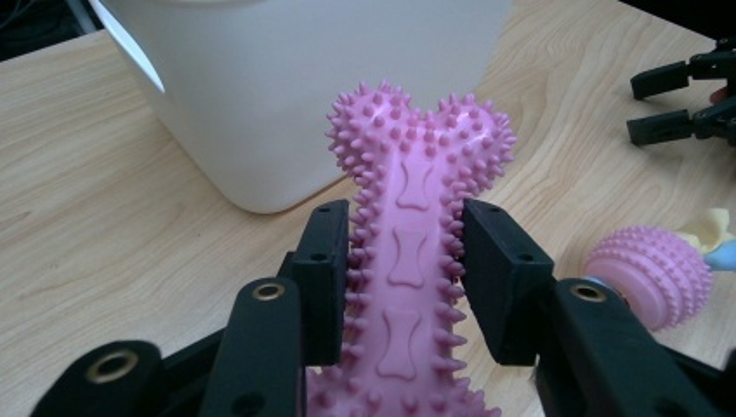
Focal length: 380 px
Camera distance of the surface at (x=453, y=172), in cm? 10.8 cm
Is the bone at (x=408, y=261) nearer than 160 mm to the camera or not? Yes
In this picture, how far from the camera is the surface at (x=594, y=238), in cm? 26.0 cm
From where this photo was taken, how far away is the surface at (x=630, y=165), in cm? 30.3 cm
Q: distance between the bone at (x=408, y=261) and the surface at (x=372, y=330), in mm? 19 mm
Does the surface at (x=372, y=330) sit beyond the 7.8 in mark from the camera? No
